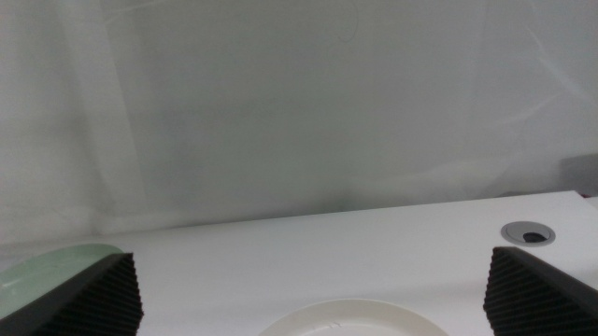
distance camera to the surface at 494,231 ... 20.3 inches.
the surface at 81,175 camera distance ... 24.4 inches.
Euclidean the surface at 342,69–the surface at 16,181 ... 19.7 inches.
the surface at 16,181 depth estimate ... 24.5 inches.
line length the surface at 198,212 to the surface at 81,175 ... 6.9 inches.
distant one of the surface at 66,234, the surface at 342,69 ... The surface at 66,234.
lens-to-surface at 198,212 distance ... 25.2 inches.
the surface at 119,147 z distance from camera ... 23.6 inches.
